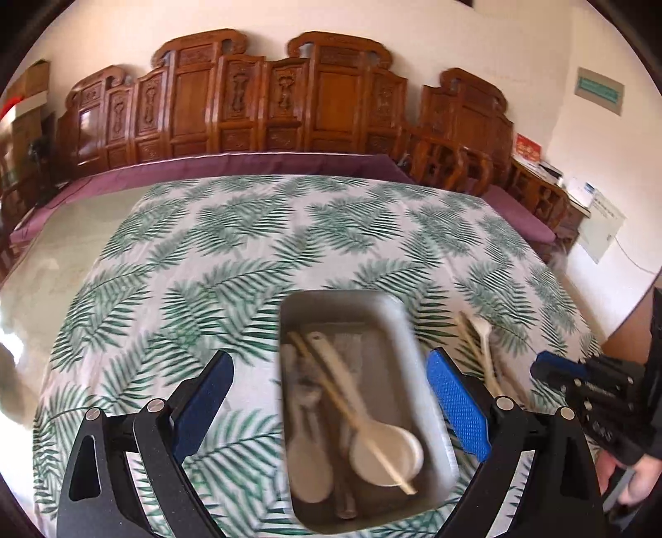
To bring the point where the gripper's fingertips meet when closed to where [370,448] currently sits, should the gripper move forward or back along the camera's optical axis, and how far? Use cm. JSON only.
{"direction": "forward", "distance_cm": 4.1}

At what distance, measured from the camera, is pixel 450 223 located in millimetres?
515

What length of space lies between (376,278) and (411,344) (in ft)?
0.481

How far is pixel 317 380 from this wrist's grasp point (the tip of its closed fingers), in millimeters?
111

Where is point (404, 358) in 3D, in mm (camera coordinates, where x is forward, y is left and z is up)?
(234, -72, -75)

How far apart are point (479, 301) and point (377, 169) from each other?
814 millimetres

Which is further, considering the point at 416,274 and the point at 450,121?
the point at 450,121

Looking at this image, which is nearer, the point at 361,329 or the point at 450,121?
the point at 361,329

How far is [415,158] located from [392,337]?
96.5cm

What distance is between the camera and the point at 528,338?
0.301m

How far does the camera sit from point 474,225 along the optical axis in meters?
0.534

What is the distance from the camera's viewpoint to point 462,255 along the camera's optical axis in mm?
428

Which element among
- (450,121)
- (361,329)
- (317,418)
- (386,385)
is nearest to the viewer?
(317,418)

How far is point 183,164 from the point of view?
88.5 cm

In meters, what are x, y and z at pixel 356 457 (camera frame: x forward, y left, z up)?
(0.168, -0.021, -0.141)

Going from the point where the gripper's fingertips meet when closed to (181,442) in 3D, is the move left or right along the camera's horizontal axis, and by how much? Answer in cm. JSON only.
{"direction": "left", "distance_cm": 4.8}

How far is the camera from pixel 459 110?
1.053 m

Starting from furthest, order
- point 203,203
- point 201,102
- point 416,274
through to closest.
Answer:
point 201,102, point 203,203, point 416,274

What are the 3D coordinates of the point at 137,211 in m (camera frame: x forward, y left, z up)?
(0.410, 0.410, 0.149)

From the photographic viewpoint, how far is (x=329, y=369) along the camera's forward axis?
0.224 m

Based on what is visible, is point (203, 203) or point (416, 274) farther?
point (203, 203)

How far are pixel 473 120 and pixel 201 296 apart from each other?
5.194 feet

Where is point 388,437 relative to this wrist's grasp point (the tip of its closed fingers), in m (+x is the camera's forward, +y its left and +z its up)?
(0.052, -0.049, -0.097)

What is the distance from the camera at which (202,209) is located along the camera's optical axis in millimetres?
429

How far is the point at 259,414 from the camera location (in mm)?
202

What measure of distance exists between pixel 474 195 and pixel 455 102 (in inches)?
28.80

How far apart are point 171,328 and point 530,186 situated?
5.578 ft
